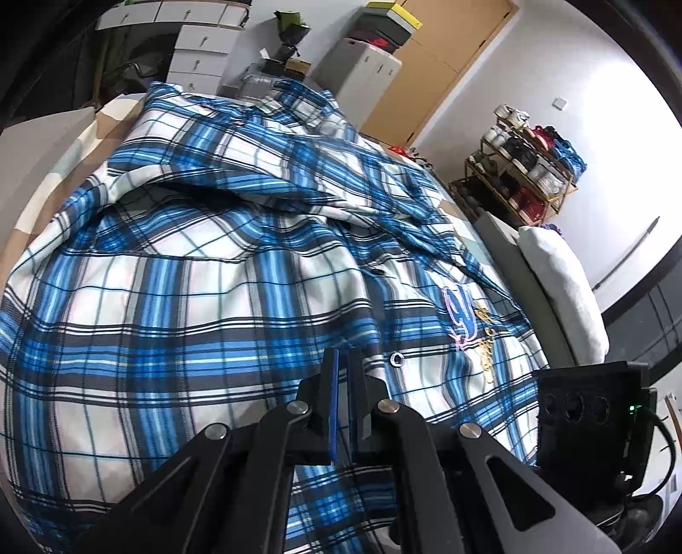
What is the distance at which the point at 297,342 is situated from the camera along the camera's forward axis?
0.168 metres

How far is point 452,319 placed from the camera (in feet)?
0.811

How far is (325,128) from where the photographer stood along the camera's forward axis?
0.378m

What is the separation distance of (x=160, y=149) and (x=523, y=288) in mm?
543

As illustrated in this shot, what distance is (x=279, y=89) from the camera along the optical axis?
343 millimetres

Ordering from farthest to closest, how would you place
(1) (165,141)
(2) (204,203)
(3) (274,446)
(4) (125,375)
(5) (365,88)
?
(5) (365,88) → (2) (204,203) → (1) (165,141) → (4) (125,375) → (3) (274,446)

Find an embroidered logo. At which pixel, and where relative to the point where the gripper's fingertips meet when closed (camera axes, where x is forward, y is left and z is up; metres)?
(463, 315), offset (0.131, -0.134, 0.007)

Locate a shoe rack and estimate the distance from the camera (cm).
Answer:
(524, 171), 108.3 cm

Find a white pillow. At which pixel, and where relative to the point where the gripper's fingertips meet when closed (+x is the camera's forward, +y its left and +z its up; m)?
(562, 285), offset (0.194, -0.378, 0.043)

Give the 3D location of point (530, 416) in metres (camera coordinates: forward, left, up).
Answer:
(0.237, -0.243, -0.161)

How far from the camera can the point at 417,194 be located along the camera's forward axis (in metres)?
0.368

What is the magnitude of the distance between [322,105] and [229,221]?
0.994 feet

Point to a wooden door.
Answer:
[447,64]

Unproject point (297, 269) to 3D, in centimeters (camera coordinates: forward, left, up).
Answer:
(19.7, 3.3, 1.6)

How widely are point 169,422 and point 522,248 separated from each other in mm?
539

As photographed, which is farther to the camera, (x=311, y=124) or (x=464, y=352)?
(x=311, y=124)

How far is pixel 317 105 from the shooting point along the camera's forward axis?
14.02 inches

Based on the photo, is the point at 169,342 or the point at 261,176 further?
the point at 261,176

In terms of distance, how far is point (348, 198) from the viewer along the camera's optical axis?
27.2cm

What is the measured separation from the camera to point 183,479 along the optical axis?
45mm

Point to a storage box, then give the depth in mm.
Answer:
(362, 71), 1114 mm

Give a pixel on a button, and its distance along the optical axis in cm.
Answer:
(398,359), 20.0 cm

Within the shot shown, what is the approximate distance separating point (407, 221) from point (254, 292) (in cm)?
23.2
